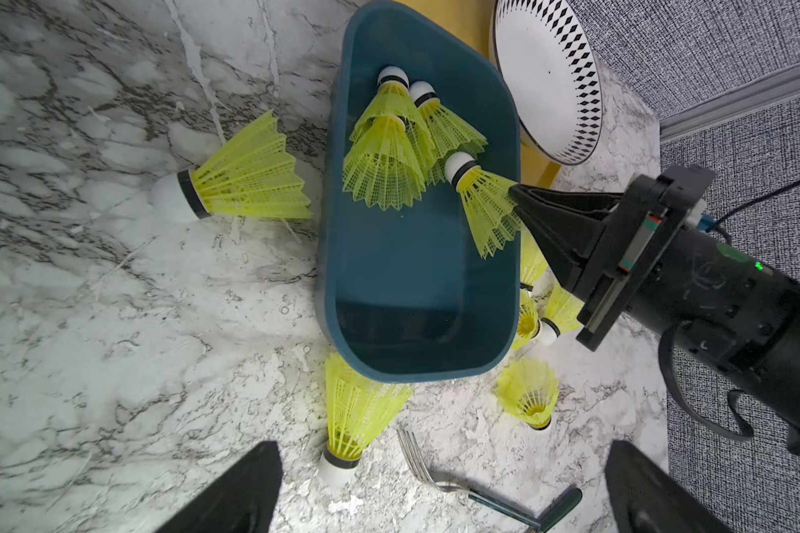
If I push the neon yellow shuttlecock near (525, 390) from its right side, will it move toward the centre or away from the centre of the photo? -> Toward the centre.
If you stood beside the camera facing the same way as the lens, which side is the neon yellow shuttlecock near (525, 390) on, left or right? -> Right.
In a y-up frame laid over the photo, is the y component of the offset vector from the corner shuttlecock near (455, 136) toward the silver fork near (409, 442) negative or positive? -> Negative.
